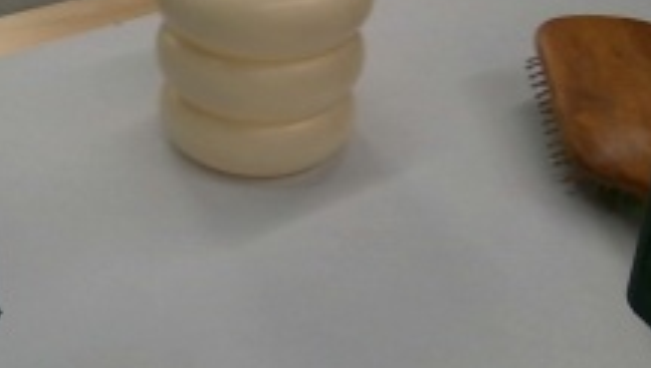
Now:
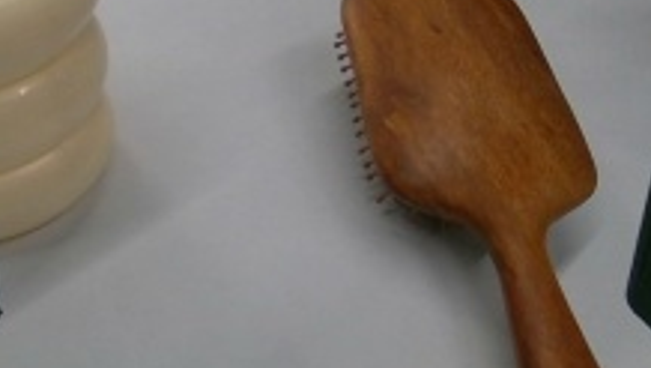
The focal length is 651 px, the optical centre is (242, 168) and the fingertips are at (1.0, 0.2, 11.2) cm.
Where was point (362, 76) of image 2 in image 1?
[555, 86]
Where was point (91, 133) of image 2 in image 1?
[343, 110]
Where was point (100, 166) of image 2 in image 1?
[343, 138]
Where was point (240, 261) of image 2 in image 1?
[453, 212]
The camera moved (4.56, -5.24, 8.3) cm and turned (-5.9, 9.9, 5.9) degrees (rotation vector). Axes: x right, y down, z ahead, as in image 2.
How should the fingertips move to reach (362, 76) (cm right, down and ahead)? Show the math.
In image 1: (555, 86)
Lens distortion: small
With the camera's turn undone = (555, 86) rotated by (5.9, -9.9, -5.9) degrees = (418, -1)
Shift in y = -1 - 76 = -77 px
Pixels from centre = -1 - 168 = -169 px
Depth = (focal length × move down - pixels from centre × move ahead) / shift = (651 × (-5.24) - (-169) × 8.3) / (-77) = (-3411.24 - (-1402.7)) / (-77) = -2008.54 / (-77) = 26.1 cm
Right of the camera = (x - centre x) × depth / focal length = (362 - 242) × 26.1 / 651 = 4.8 cm
Down from the camera = (y - centre y) × depth / focal length = (76 - 168) × 26.1 / 651 = -3.7 cm
Offset = (right, down, depth) - fingertips = (4.8, -3.7, 26.1) - (1.0, 0.2, 11.2) = (3.8, -3.9, 14.9) cm
Between the fingers? no
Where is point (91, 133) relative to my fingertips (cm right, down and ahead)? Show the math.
In image 1: (343, 110)
Lens distortion: small
With the camera's turn undone = (343, 110) rotated by (5.9, -9.9, -5.9) degrees = (220, 38)
Shift in x = 220 - 91 = 129 px
Pixels from centre = 220 - 242 = -22 px
Depth = (focal length × move right - pixels from centre × move ahead) / shift = (651 × 4.56 - (-22) × 8.3) / 129 = (2968.56 - (-182.6)) / 129 = 3151.16 / 129 = 24.4 cm
Right of the camera = (x - centre x) × depth / focal length = (91 - 242) × 24.4 / 651 = -5.7 cm
Down from the camera = (y - centre y) × depth / focal length = (133 - 168) × 24.4 / 651 = -1.3 cm
Offset = (right, down, depth) - fingertips = (-5.7, -1.3, 24.4) - (1.0, 0.2, 11.2) = (-6.7, -1.5, 13.2) cm
Between the fingers? no
